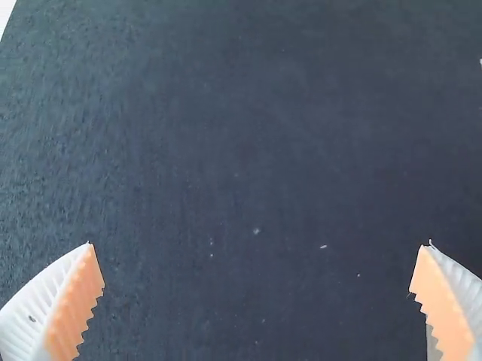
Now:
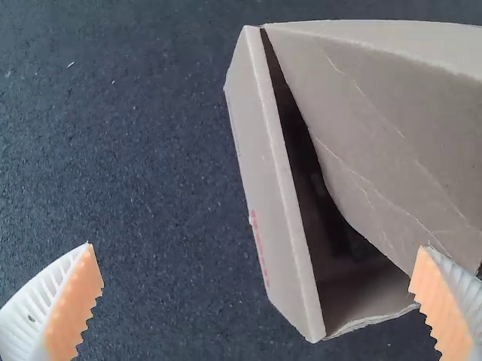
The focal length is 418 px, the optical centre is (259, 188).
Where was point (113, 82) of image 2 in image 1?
[357, 275]
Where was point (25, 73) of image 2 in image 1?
[276, 238]
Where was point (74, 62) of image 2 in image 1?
[325, 246]
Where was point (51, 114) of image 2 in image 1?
[298, 287]
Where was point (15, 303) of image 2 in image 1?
on the gripper
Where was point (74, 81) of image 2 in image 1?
[323, 264]
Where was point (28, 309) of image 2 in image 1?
on the gripper
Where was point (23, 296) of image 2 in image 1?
on the gripper
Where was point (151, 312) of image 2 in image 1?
out of view
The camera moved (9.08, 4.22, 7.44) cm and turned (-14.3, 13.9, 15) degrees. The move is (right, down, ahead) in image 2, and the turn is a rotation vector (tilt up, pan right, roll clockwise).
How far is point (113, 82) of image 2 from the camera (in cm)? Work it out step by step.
In image 1: (357, 275)
Lens distortion: too large to triangulate
Estimated depth ~ 22.8 cm
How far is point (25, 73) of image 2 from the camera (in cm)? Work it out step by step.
In image 1: (276, 238)
Lens distortion: too large to triangulate
Estimated depth ~ 21.8 cm
